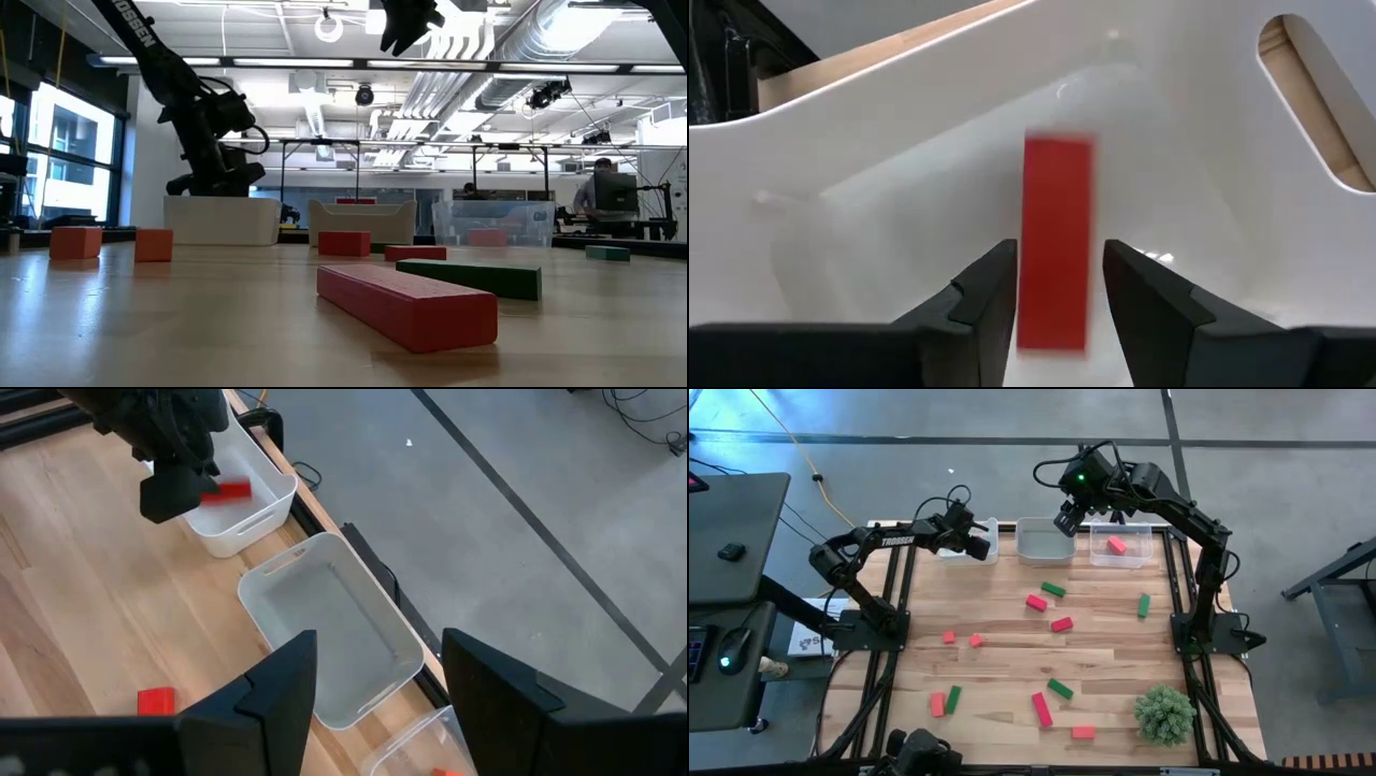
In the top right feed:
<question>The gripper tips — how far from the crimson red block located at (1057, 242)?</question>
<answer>Approx. 0.8 centimeters.</answer>
